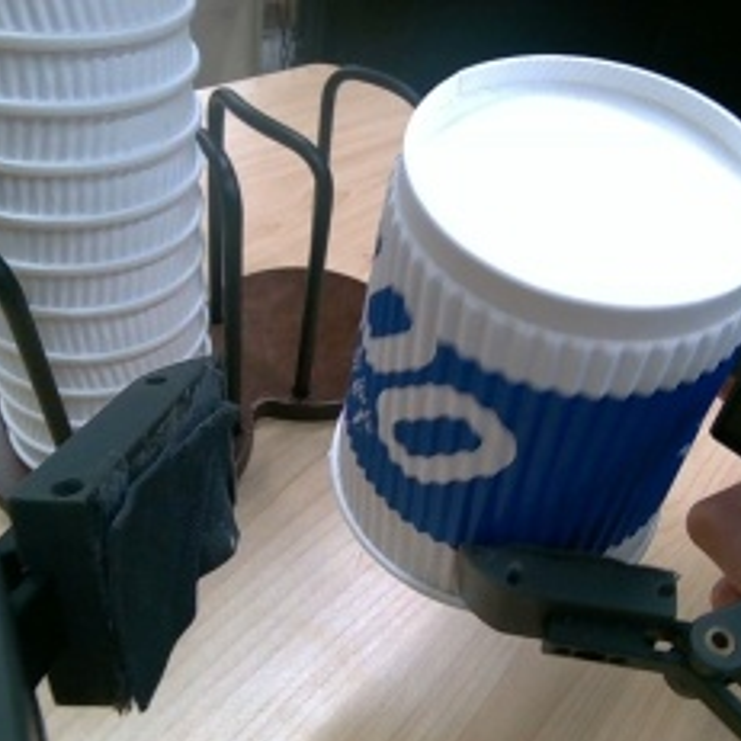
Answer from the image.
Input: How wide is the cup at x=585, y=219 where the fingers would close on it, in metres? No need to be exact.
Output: Approximately 0.05 m.
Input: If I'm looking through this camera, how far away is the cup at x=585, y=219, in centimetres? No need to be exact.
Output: It's 10 cm away.
